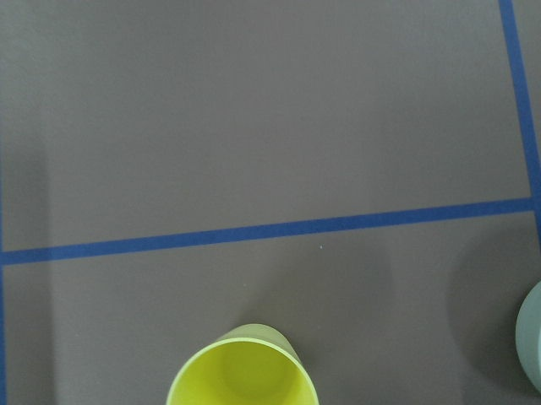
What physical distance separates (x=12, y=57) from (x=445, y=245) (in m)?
0.332

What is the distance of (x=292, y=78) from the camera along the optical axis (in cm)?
27.5

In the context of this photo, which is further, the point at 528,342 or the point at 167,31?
the point at 167,31

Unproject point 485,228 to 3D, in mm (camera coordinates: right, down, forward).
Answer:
(144, 16, 264)

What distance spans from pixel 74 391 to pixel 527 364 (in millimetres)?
299

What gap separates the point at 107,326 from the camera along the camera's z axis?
266 millimetres

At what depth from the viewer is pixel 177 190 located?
271mm

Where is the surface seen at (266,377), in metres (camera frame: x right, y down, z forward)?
(-0.003, 0.114, 0.259)

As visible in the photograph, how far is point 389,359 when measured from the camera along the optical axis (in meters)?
0.259

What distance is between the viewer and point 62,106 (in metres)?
0.278

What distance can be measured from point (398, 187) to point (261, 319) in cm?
12.8

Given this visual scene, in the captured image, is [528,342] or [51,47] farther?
[51,47]

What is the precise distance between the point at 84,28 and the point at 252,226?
0.187m

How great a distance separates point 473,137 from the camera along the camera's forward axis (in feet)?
0.882

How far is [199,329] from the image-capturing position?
264 millimetres

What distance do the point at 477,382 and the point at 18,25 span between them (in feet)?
1.326

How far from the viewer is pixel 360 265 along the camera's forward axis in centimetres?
26.4

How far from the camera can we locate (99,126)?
27.6 cm

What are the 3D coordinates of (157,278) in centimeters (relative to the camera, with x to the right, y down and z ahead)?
(-7.7, 5.0, 26.7)

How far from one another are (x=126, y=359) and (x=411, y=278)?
198 mm
